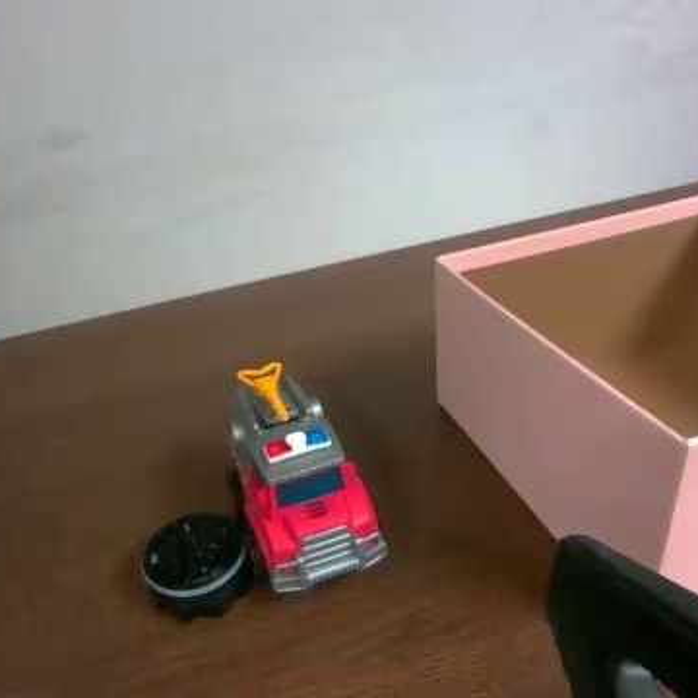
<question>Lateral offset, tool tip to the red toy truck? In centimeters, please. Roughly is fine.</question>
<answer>right by 2 centimeters</answer>
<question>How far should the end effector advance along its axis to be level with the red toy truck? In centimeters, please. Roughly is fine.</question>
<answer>16 centimeters</answer>
